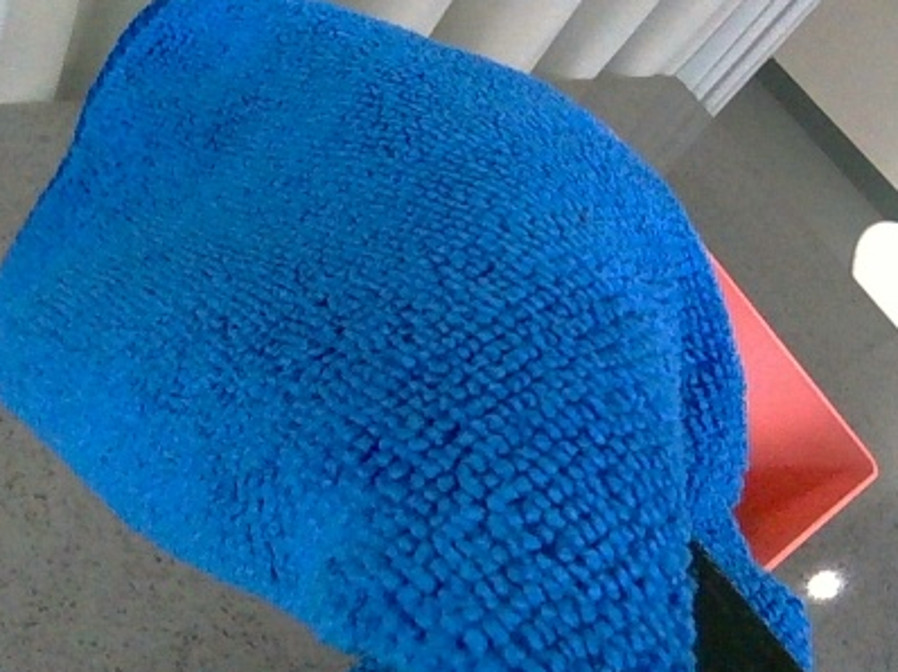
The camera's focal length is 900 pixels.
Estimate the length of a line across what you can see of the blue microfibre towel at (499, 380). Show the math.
Actual size ≈ 7.5 cm
Opposite edges: (156, 542), (713, 281)
Size in the image = sqrt((713 - 156)^2 + (542 - 281)^2) = 615 px
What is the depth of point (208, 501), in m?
0.09
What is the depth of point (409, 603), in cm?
6.7
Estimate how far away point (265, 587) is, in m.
0.08
